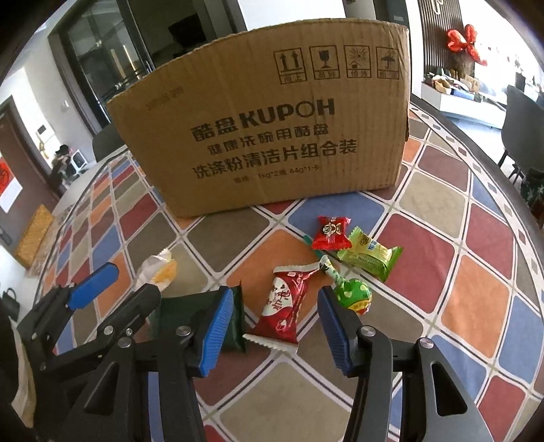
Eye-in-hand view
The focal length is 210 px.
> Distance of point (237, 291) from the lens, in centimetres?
Depth: 14.7 cm.
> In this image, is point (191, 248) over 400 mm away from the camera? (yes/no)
No.
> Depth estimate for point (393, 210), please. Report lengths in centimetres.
Its depth is about 16.7 cm.
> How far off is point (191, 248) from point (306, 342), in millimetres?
Close to 138 mm.
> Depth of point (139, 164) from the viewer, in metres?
Its depth is about 0.151 m.
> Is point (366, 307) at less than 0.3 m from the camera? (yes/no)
Yes.
